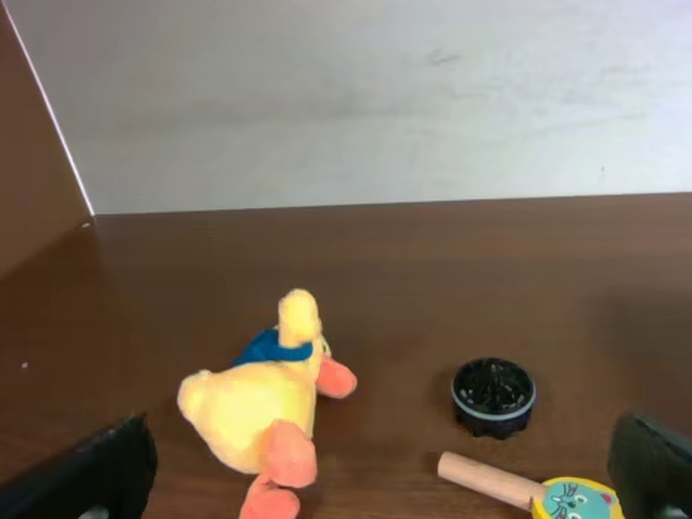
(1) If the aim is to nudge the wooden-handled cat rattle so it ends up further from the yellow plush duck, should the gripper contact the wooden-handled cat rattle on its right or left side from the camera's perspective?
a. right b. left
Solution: b
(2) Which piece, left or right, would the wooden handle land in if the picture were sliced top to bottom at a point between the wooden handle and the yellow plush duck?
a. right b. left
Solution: a
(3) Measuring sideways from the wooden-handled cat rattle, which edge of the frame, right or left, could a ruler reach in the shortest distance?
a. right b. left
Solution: a
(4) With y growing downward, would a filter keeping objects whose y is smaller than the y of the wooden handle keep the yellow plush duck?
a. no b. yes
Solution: b
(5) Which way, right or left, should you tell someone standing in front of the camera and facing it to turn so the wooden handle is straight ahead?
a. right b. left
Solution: b
